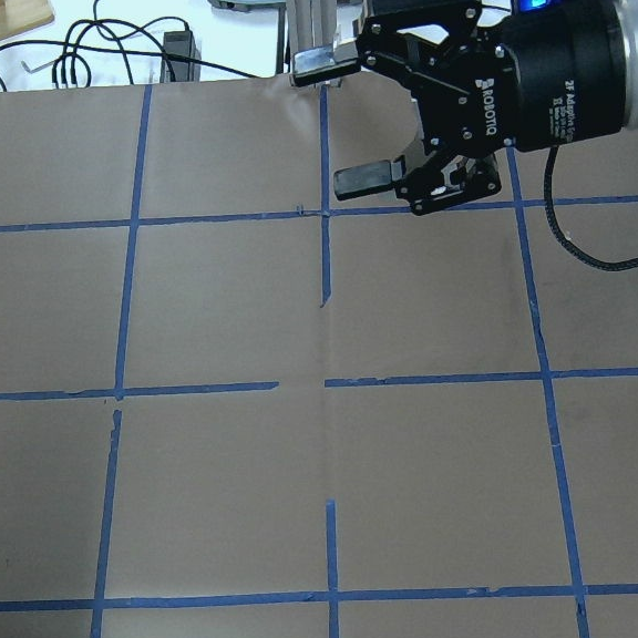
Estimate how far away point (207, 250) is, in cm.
96.9
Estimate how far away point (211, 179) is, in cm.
101.6
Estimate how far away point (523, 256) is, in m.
0.942
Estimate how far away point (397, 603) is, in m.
0.778
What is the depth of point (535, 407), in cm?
86.0
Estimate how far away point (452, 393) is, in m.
0.871
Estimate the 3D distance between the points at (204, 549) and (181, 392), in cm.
18.8
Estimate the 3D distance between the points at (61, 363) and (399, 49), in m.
0.616
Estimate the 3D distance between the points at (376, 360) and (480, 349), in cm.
12.1
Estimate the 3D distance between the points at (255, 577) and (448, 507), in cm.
21.5
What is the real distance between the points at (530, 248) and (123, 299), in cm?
50.1
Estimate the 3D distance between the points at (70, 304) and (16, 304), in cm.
6.8
